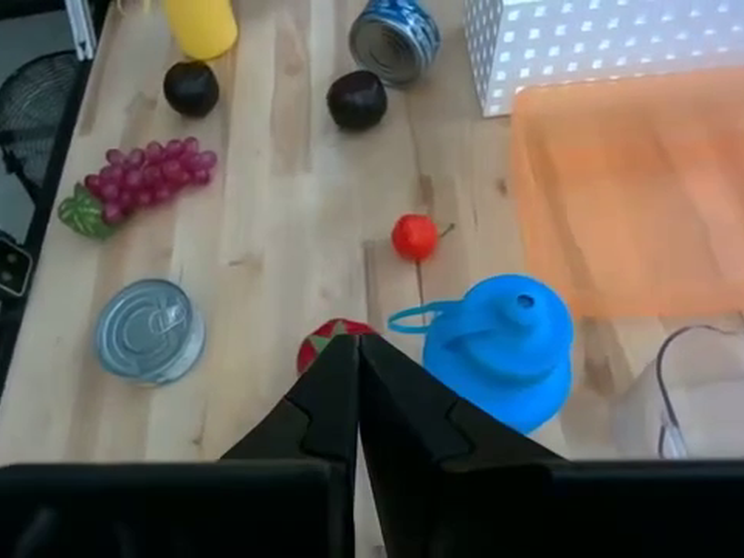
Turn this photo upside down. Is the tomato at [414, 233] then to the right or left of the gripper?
Left.
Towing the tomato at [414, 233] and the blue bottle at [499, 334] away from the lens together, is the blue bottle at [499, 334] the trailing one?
Yes.
